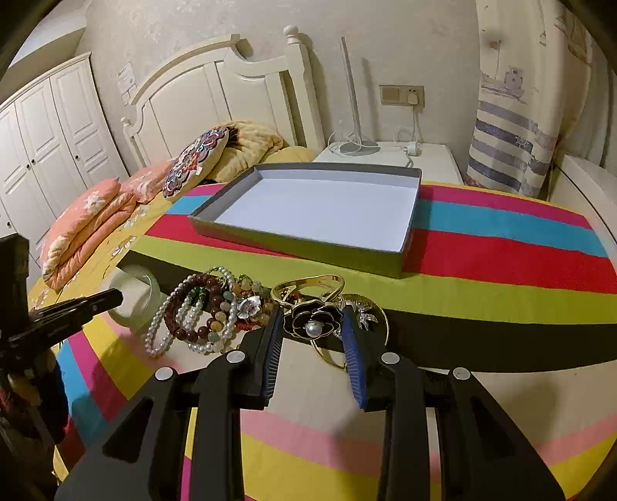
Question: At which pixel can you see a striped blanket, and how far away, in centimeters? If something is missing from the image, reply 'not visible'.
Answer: (481, 308), 16.0 centimeters

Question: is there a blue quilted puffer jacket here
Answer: No.

